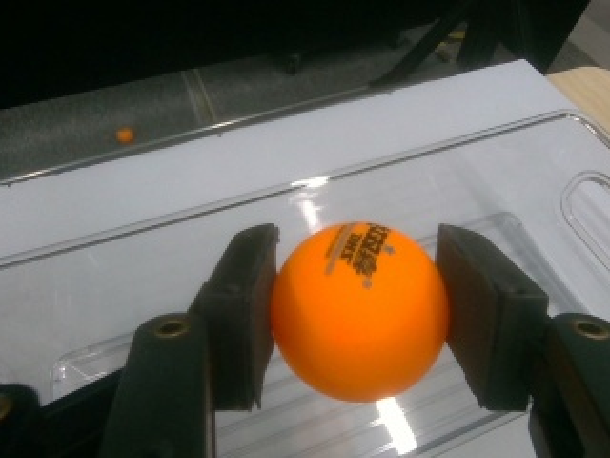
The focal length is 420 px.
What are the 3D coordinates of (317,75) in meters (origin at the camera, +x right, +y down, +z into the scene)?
(0.042, -0.509, 1.372)

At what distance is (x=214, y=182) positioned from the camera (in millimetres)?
249

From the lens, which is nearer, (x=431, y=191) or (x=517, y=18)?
(x=431, y=191)

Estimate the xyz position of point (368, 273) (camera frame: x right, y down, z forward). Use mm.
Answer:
(11, 8, 73)

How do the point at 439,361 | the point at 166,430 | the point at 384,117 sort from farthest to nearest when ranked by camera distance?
the point at 384,117, the point at 439,361, the point at 166,430

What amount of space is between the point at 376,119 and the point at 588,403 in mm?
250

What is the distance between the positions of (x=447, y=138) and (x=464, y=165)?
0.036 metres

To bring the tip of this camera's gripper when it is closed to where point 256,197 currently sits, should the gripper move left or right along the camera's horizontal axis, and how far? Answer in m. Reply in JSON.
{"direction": "left", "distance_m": 0.030}

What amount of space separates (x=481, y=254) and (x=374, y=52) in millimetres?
1517

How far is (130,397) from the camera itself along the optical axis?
0.177ft

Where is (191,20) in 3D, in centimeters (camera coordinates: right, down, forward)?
(-27.0, -49.9, 99.4)

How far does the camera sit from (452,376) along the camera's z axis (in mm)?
183

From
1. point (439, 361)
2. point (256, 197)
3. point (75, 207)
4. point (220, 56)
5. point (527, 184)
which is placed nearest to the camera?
point (256, 197)

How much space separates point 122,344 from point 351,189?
141 mm

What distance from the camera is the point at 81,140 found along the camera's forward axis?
120.5 centimetres

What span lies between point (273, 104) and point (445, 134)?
42.85 inches

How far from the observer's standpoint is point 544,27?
1106 millimetres

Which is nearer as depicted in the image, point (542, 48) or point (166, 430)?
point (166, 430)

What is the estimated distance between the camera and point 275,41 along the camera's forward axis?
1.132 metres

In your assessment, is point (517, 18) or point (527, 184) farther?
point (517, 18)

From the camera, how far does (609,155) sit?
17.2cm

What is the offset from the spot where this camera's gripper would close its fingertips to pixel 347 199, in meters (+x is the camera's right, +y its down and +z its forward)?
(0.012, -0.025, 0.122)

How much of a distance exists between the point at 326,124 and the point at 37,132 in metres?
1.245

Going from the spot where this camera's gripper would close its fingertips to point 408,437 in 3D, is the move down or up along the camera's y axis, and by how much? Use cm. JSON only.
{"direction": "down", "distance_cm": 7.9}

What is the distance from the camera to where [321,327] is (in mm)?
72

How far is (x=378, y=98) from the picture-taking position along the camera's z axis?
11.53 inches

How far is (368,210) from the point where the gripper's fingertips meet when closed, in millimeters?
122
